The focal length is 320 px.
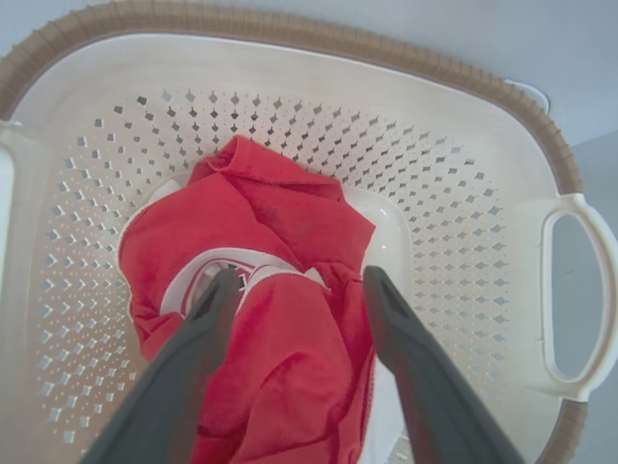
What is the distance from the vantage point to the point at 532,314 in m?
0.154

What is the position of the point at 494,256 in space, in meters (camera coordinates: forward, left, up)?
(0.176, -0.104, -0.014)

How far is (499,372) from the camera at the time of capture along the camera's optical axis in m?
0.161

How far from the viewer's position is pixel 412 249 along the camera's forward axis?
228 millimetres

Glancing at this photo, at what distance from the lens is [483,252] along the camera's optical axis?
182 millimetres

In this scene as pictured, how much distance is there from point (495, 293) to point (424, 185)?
0.082 metres

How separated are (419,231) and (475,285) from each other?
0.055 m

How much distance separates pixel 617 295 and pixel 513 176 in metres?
0.076

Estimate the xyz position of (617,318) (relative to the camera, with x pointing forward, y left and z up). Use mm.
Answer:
(119, -122, -34)

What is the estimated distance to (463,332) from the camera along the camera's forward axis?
185 millimetres

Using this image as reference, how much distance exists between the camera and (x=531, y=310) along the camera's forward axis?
155 mm

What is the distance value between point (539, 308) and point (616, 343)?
0.115ft

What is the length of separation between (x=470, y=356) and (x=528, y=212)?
0.086 meters

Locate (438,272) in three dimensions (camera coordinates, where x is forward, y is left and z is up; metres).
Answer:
(0.207, -0.086, -0.027)

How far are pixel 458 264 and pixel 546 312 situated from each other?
0.055 meters

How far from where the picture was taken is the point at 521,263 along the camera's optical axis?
0.537 ft

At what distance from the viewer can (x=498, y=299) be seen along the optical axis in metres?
0.170

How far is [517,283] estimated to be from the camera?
16.3 centimetres
